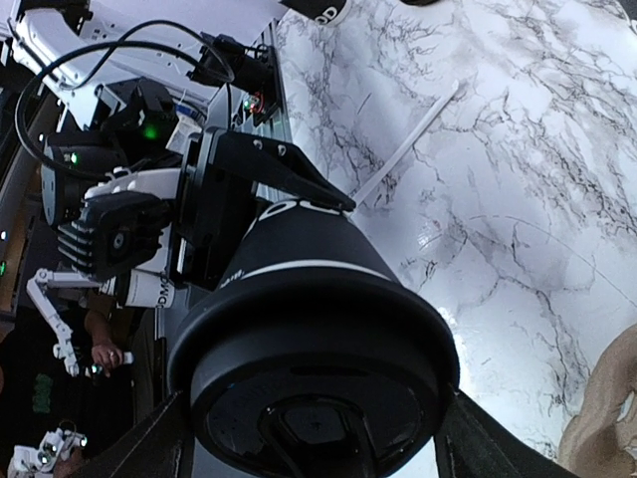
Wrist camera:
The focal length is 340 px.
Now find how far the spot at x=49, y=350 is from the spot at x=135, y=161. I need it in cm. Just about 93.2 cm.
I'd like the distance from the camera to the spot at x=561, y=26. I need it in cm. It's 19.3 cm away.
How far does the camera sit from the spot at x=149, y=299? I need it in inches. The camera is 25.7 in from the spot at x=149, y=299.
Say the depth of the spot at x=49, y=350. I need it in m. Close to 0.792 m.
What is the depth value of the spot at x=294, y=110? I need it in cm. Estimated at 47.8 cm.
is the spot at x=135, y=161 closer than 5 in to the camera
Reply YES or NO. NO.
